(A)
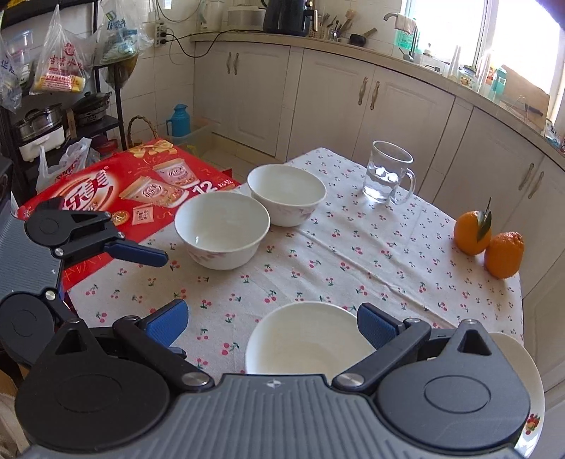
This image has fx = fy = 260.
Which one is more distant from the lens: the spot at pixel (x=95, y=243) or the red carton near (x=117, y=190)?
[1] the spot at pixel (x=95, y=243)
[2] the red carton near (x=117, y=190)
2
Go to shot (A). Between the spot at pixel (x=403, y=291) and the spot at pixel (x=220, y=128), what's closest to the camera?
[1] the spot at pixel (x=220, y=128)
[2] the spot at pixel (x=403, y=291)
2
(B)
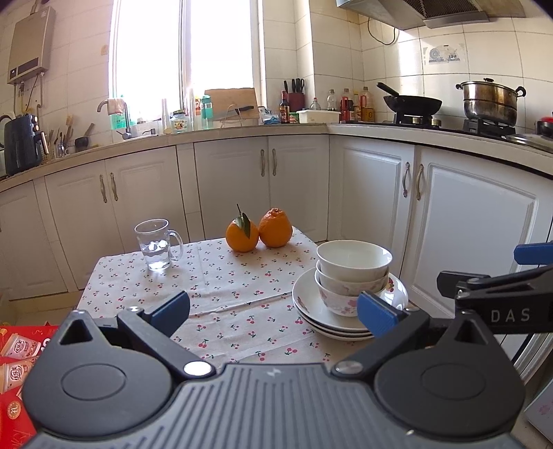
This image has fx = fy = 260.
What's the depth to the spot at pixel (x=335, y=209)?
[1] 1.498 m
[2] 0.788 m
1
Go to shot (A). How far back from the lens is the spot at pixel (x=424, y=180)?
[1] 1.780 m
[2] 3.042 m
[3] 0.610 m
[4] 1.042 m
4
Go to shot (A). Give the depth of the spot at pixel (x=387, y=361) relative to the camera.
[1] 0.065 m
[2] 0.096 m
1
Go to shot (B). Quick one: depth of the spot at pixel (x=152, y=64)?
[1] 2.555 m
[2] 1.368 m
2
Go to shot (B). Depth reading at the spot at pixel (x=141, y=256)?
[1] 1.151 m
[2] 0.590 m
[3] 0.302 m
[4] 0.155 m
2
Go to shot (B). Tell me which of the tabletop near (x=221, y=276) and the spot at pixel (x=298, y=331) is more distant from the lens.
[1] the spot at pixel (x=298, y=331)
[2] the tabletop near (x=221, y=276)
2
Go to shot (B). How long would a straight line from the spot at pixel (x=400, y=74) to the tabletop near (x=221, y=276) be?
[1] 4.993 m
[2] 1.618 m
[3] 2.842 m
2
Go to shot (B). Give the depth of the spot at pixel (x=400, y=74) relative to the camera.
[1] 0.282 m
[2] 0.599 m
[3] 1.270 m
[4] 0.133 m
3
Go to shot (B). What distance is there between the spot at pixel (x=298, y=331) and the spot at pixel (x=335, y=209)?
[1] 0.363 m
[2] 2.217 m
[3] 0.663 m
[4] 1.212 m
4
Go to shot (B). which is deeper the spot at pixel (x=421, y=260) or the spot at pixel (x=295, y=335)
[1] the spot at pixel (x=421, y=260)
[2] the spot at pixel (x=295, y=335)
1
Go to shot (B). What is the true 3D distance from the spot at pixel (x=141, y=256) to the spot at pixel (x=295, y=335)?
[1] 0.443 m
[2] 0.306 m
1
